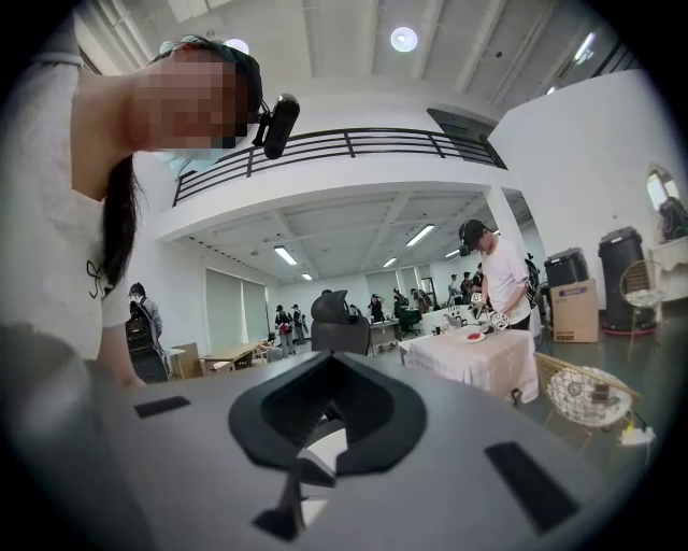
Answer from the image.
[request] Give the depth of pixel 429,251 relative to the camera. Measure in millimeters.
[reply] I'd estimate 4527 millimeters.
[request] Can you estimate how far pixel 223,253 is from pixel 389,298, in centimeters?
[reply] Close to 447.0 centimeters.
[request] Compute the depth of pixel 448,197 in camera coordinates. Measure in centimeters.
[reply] It's 254.9 centimeters away.
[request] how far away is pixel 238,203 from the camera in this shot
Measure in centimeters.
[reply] Depth: 177.9 centimeters.
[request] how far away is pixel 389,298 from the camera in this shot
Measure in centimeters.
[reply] The depth is 444.2 centimeters.
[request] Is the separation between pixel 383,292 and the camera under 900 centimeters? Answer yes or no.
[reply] yes
